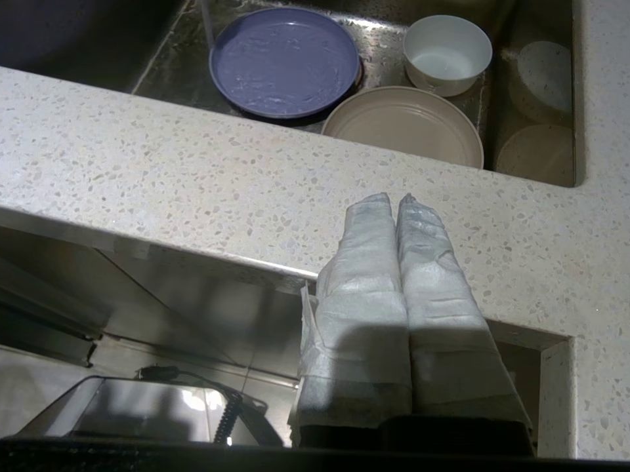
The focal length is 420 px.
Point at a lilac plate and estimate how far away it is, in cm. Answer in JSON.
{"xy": [285, 62], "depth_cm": 57.2}
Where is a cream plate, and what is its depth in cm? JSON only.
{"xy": [403, 124], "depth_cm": 54.6}
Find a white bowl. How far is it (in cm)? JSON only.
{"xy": [446, 55], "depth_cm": 60.0}
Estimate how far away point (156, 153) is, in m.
0.263
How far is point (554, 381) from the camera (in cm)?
22.5
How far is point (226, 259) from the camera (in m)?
0.235
